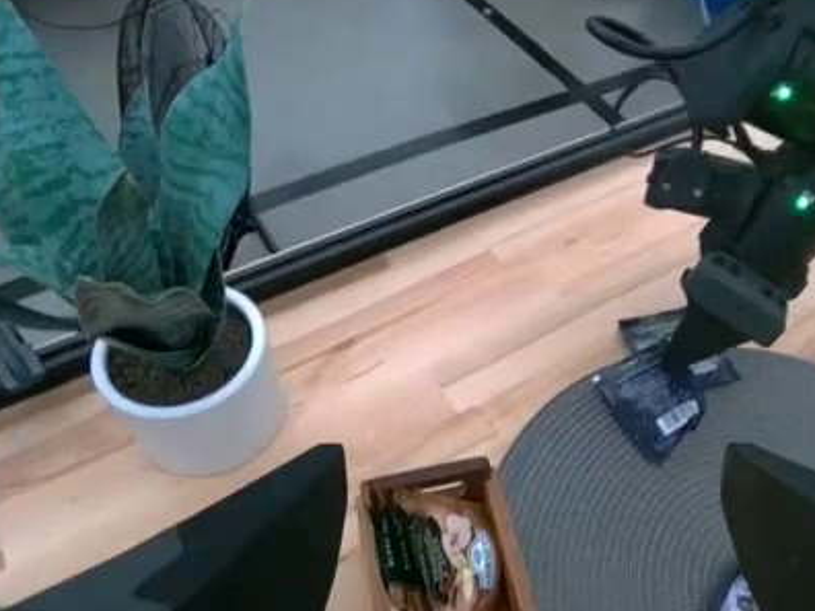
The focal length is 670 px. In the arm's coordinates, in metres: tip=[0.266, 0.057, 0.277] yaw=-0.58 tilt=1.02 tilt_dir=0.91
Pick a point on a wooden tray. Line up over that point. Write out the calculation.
Wooden tray: pixel (466, 480)
Where the gripper would land: below the picture
Gap right in the picture ≈ 0.010 m
Gap up in the picture ≈ 0.119 m
Picture right, in the arm's axes = (cos(yaw), sin(yaw)) = (cos(-0.58), sin(-0.58)) = (0.836, -0.548)
Picture up, in the arm's axes = (-sin(yaw), cos(yaw)) = (0.548, 0.836)
Move = gap right × picture right + gap up × picture up = 0.010 × (0.836, -0.548) + 0.119 × (0.548, 0.836) = (0.074, 0.094) m
New position = tip + move = (0.266, 0.057) + (0.074, 0.094) = (0.340, 0.151) m
Distance to move = √(0.074² + 0.094²) = 0.120 m
Lined up before moving (within 0.02 m)? 0.120 ≥ 0.02, so no
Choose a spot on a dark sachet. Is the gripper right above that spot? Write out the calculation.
Dark sachet: pixel (653, 404)
Where the gripper would land: below the picture
Gap right in the picture ≈ 0.138 m
Gap up in the picture ≈ 0.200 m
Picture right, in the arm's axes = (cos(yaw), sin(yaw)) = (cos(-0.58), sin(-0.58)) = (0.836, -0.548)
Picture up, in the arm's axes = (-sin(yaw), cos(yaw)) = (0.548, 0.836)
Move = gap right × picture right + gap up × picture up = 0.138 × (0.836, -0.548) + 0.200 × (0.548, 0.836) = (0.225, 0.092) m
New position = tip + move = (0.266, 0.057) + (0.225, 0.092) = (0.491, 0.149) m
Distance to move = √(0.225² + 0.092²) = 0.243 m
Lined up (within 0.02 m)? 0.243 ≥ 0.02, so no
